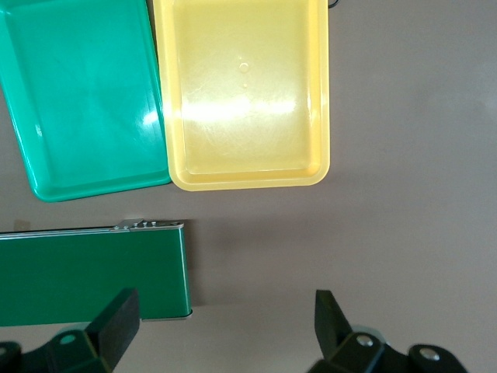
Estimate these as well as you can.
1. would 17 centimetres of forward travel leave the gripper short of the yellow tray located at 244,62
yes
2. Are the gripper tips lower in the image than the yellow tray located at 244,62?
yes
